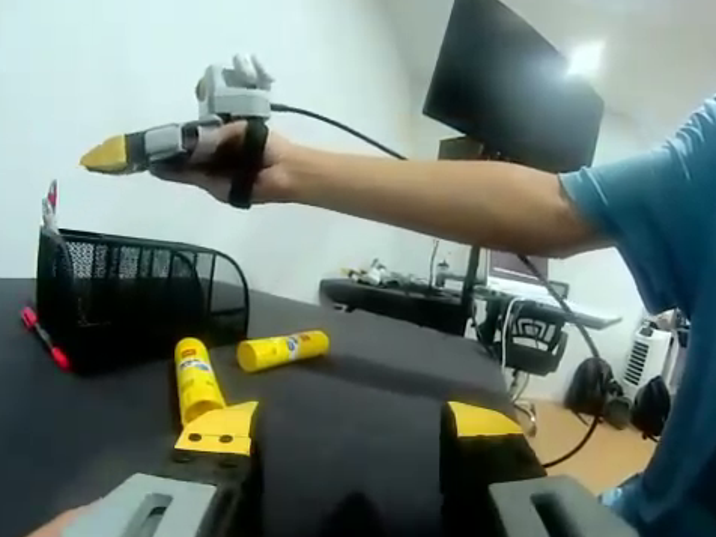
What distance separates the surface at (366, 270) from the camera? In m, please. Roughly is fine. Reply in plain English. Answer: The surface at (366, 270) lies at roughly 1.98 meters from the camera.
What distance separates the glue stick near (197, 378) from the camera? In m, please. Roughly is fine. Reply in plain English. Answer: The glue stick near (197, 378) lies at roughly 0.18 meters from the camera.
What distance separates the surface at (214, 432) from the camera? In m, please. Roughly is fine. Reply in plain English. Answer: The surface at (214, 432) lies at roughly 0.08 meters from the camera.
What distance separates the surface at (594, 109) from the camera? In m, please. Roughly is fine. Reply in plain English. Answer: The surface at (594, 109) lies at roughly 0.70 meters from the camera.
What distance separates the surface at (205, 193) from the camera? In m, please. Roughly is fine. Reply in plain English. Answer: The surface at (205, 193) lies at roughly 0.73 meters from the camera.
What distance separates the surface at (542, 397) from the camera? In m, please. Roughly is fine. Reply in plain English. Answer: The surface at (542, 397) lies at roughly 2.14 meters from the camera.
